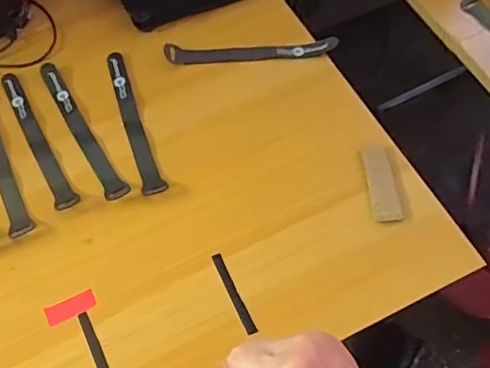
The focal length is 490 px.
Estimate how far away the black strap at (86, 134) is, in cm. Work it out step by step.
Edge pixels: (41, 67), (120, 197)
True span ≈ 16.6 cm
Span in pixels = √((120 - 41)² + (197 - 67)²) = 152 px
Depth = focal length × true span / span in pixels = 490 × 16.6 / 152 = 53.5 cm
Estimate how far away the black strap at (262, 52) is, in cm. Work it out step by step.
Edge pixels: (163, 54), (337, 46)
True span ≈ 19.8 cm
Span in pixels = √((337 - 163)² + (54 - 46)²) = 174 px
Depth = focal length × true span / span in pixels = 490 × 19.8 / 174 = 55.8 cm
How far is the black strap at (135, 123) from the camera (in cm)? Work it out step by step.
Edge pixels: (110, 53), (157, 194)
True span ≈ 16.1 cm
Span in pixels = √((157 - 110)² + (194 - 53)²) = 149 px
Depth = focal length × true span / span in pixels = 490 × 16.1 / 149 = 52.9 cm
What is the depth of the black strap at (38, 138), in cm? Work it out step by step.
Edge pixels: (5, 74), (70, 207)
True span ≈ 16.1 cm
Span in pixels = √((70 - 5)² + (207 - 74)²) = 148 px
Depth = focal length × true span / span in pixels = 490 × 16.1 / 148 = 53.3 cm
